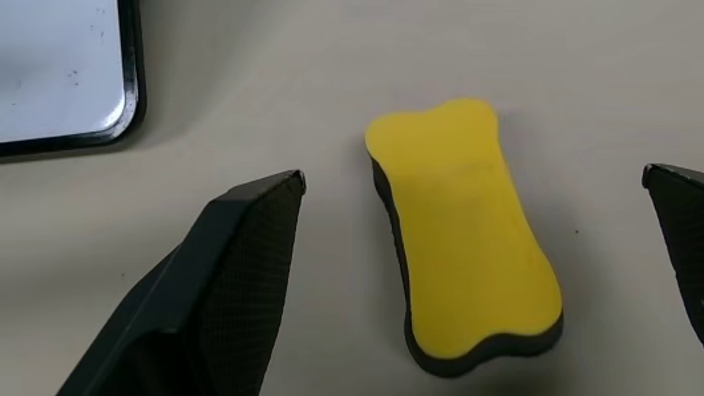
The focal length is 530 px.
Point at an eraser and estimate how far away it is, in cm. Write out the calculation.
Pixel: (457, 229)
Edge pixels: (397, 251), (528, 222)
Size in the image = sqrt((528 - 397)^2 + (251 - 222)^2) = 134 px
Real size: about 3.3 cm
Depth = focal length * real size / size in the image = 530 * 3.3 / 134 = 13.1 cm
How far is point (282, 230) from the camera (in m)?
0.091
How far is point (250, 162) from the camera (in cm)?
16.1
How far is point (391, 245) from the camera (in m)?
0.143
